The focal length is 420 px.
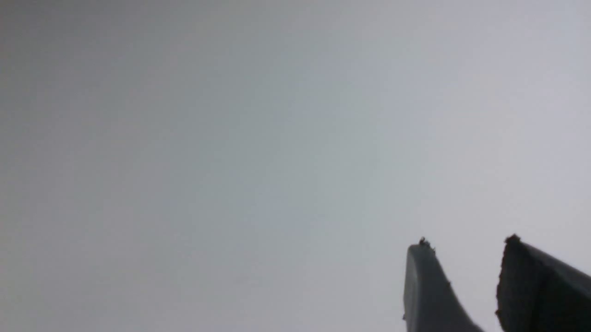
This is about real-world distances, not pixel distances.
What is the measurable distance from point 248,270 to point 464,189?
1.355 feet

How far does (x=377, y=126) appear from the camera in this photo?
752 mm

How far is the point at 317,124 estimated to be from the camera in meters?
0.754

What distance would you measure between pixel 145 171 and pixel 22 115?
0.252 m

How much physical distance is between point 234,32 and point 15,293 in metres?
0.615

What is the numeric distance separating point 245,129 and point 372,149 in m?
0.232

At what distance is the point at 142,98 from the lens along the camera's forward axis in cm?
76.5

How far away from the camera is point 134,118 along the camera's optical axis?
763 mm

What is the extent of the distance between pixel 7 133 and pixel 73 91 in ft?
0.474

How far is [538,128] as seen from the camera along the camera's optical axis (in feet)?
2.436

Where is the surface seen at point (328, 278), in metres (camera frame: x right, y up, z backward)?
(0.043, -0.188, -0.750)

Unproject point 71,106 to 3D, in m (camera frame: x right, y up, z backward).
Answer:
(-0.425, 0.122, -0.767)

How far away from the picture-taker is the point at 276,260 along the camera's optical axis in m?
0.751

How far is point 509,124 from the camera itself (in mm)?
745

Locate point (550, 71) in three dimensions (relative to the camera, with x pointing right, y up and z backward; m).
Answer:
(0.434, 0.180, -0.742)

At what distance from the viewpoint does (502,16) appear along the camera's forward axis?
2.452 feet

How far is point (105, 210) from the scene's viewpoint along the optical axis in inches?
29.79

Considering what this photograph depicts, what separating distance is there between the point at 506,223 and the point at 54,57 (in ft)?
2.859
